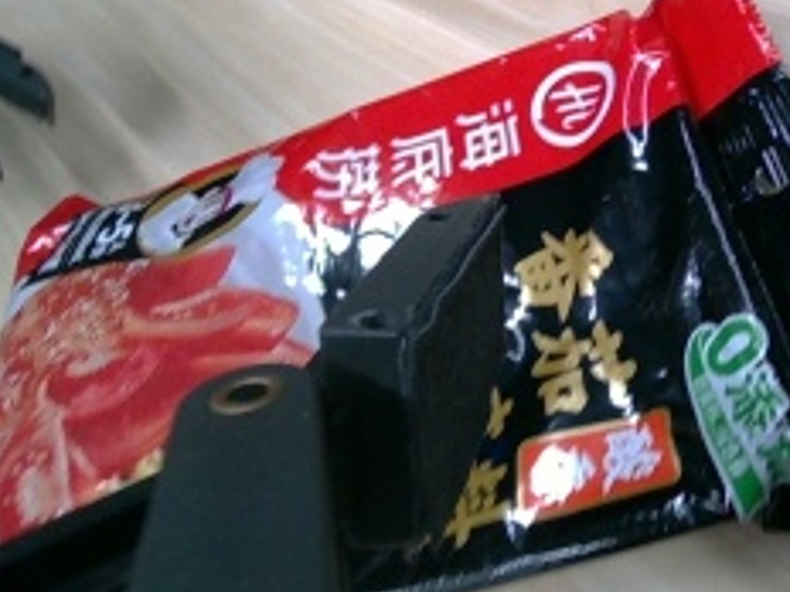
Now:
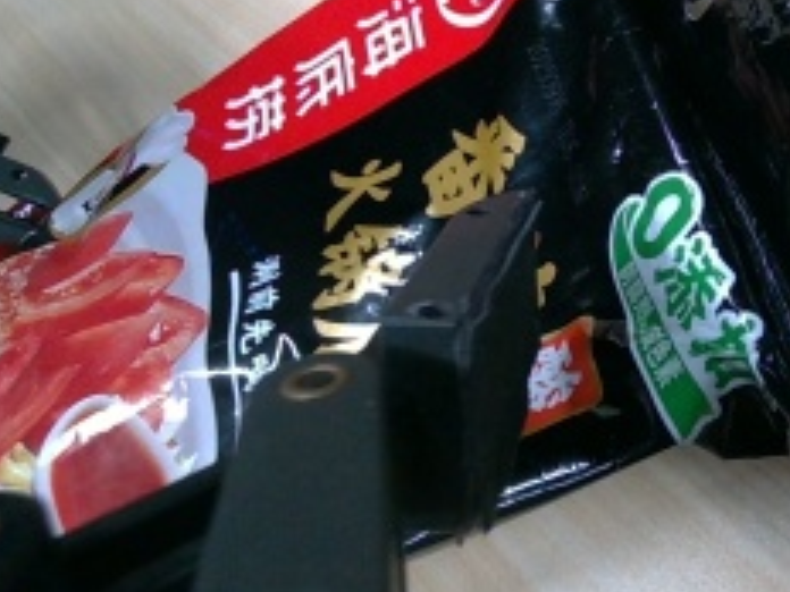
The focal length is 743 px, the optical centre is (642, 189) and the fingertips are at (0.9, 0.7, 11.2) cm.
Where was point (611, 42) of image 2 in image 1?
[694, 198]
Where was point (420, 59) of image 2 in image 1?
[515, 164]
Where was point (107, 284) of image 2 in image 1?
[223, 316]
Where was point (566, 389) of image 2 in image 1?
[649, 465]
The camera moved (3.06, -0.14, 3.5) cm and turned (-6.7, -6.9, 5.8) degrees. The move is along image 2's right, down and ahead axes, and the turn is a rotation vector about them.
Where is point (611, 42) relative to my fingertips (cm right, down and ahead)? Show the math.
Match in image 1: (694, 198)
Lens distortion: small
With the camera's turn undone = (694, 198) rotated by (6.7, 6.9, -5.8) degrees = (782, 100)
Parallax in x = 782 - 611 = 171 px
Pixels from centre = 782 - 642 = 140 px
Depth = (focal length · move right - pixels from centre · move ahead) / parallax = (743 · 3.06 - 140 · 3.5) / 171 = (2273.58 - 490) / 171 = 1783.58 / 171 = 10.4 cm
Right of the camera = (x - centre x) · depth / focal length = (611 - 642) · 10.4 / 743 = -0.4 cm
Down from the camera = (y - centre y) · depth / focal length = (42 - 189) · 10.4 / 743 = -2.1 cm
Offset = (right, down, depth) - fingertips = (-0.4, -2.1, 10.4) - (0.9, 0.7, 11.2) = (-1.3, -2.8, -0.8) cm
Between the fingers? no
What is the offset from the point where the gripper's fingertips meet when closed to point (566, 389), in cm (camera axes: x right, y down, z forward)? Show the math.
Match in image 1: (649, 465)
Lens distortion: small
With the camera's turn undone = (649, 465) rotated by (6.7, 6.9, -5.8) degrees = (760, 366)
Parallax in x = 760 - 566 = 194 px
Pixels from centre = 760 - 642 = 118 px
Depth = (focal length · move right - pixels from centre · move ahead) / parallax = (743 · 3.06 - 118 · 3.5) / 194 = (2273.58 - 413) / 194 = 1860.58 / 194 = 9.6 cm
Right of the camera = (x - centre x) · depth / focal length = (566 - 642) · 9.6 / 743 = -1.0 cm
Down from the camera = (y - centre y) · depth / focal length = (389 - 189) · 9.6 / 743 = 2.6 cm
Offset = (right, down, depth) - fingertips = (-1.0, 2.6, 9.6) - (0.9, 0.7, 11.2) = (-1.9, 1.9, -1.6) cm
Between the fingers? maybe
